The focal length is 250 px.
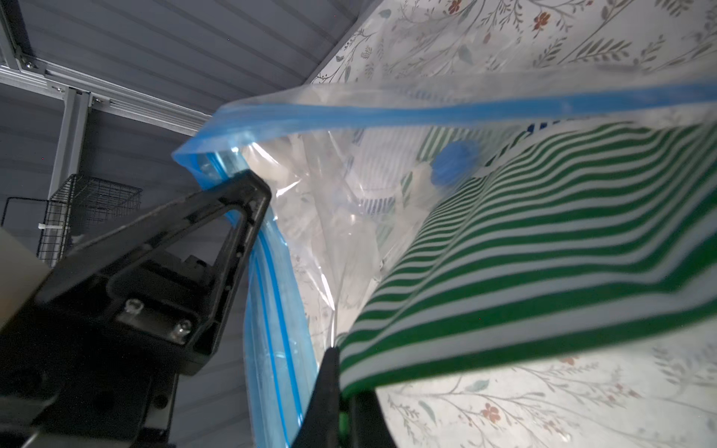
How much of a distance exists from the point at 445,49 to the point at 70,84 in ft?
2.248

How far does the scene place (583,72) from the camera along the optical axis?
195 mm

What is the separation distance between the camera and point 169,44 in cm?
46.1

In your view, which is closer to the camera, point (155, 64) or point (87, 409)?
point (87, 409)

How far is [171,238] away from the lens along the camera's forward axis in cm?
9.9

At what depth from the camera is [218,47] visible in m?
0.477

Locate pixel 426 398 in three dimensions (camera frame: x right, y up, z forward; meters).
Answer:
(0.090, -0.191, 0.289)

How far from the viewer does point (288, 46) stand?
48.9 cm

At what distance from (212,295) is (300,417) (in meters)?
0.064

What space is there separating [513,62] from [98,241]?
1.107 ft

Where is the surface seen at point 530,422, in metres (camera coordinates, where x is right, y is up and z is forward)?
(0.160, -0.164, 0.219)

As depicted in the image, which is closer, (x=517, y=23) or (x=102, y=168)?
(x=517, y=23)

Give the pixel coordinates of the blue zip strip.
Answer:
(427,112)

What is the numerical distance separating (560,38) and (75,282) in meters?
0.356

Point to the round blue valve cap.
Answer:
[454, 161]

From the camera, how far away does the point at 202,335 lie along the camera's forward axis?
11.4 cm

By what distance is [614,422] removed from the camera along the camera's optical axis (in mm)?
183

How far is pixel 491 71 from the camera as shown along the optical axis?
26.3 cm

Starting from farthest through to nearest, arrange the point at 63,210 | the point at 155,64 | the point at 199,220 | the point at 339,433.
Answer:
the point at 155,64, the point at 63,210, the point at 199,220, the point at 339,433
